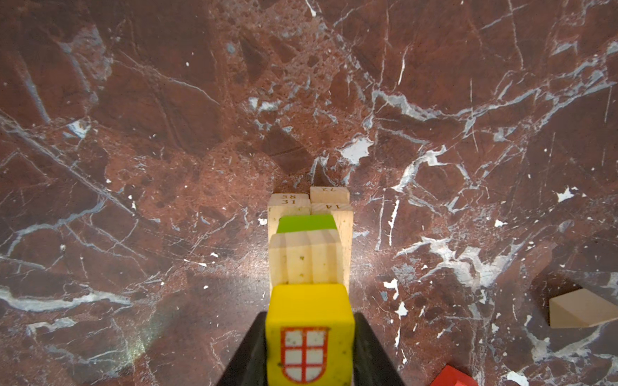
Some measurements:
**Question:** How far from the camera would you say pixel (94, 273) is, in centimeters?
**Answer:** 17.2 centimeters

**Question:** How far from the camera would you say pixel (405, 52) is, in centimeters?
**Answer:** 14.3 centimeters

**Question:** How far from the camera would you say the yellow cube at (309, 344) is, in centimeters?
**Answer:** 7.7 centimeters

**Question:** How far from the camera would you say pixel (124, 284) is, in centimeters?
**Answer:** 17.5 centimeters

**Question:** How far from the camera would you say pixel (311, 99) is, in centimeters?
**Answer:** 14.8 centimeters

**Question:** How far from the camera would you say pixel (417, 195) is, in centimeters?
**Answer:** 16.5 centimeters

